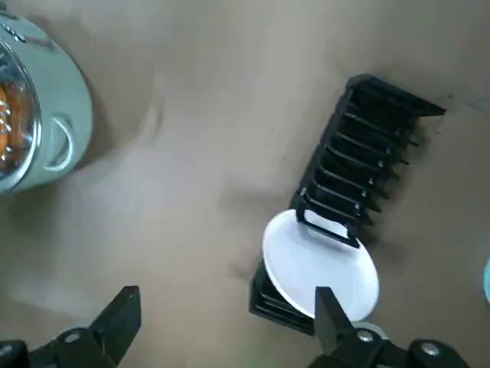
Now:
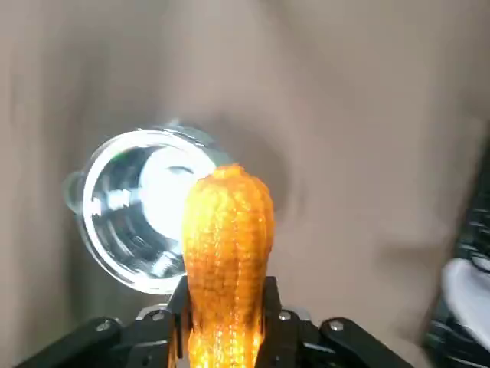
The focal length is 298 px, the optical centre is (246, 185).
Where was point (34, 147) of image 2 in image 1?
out of view
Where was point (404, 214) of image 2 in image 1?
[253, 160]
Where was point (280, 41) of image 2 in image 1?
out of view
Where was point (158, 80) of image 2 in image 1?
out of view
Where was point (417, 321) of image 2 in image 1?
[250, 261]
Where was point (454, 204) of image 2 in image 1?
[300, 158]
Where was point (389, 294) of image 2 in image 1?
[229, 233]
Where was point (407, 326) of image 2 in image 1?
[241, 264]
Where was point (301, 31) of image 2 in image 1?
out of view
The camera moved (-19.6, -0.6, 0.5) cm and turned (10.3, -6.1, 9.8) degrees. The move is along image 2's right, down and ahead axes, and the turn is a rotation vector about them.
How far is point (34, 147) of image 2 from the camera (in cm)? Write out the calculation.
In image 1: out of view, so can't triangulate
Estimated depth ≈ 59.5 cm
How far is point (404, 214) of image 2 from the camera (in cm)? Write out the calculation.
In image 1: (253, 160)
Lens distortion: small
Without the rotation = (253, 160) rotated by (-10.3, 6.1, -9.8) degrees = (285, 210)
Disparity in x = 285 − 404 = -119 px
Pixels from centre = 285 − 246 = 39 px
Depth = (focal length × move right − pixels from centre × move ahead) ÷ disparity = (298 × (-19.6) − 39 × 0.5) ÷ (-119) = (-5840.8 − 19.5) ÷ (-119) = -5860.3 ÷ (-119) = 49.2 cm
